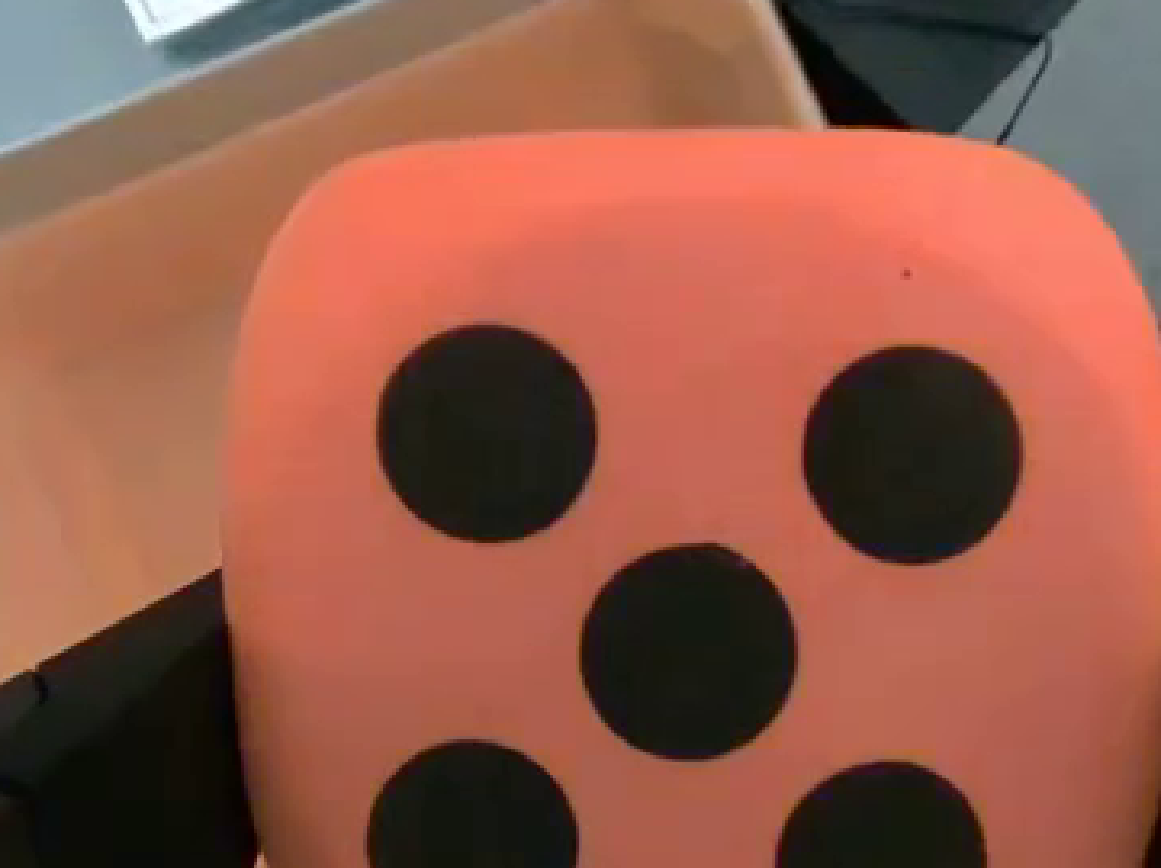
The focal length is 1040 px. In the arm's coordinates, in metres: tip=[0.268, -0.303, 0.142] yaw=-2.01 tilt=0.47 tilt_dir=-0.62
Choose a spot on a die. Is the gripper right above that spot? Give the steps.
Die: at (699, 448)
Where the gripper would land: (680, 584)
Offset right in the picture ≈ -0.005 m
Offset up in the picture ≈ 0.012 m
Picture right, in the arm's axes = (cos(yaw), sin(yaw)) = (cos(-2.01), sin(-2.01)) = (-0.425, -0.905)
Picture up, in the arm's axes = (-sin(yaw), cos(yaw)) = (0.905, -0.425)
Move = offset right * picture right + offset up * picture up = -0.005 * (-0.425, -0.905) + 0.012 * (0.905, -0.425) = (0.013, -0.001) m
Target = tip + move = (0.268, -0.303) + (0.013, -0.001) = (0.281, -0.304) m
Length of the move = sqrt(0.013^2 + (-0.001)^2) = 0.013 m
Lined up (within 0.02 m)? 0.013 < 0.02, so yes
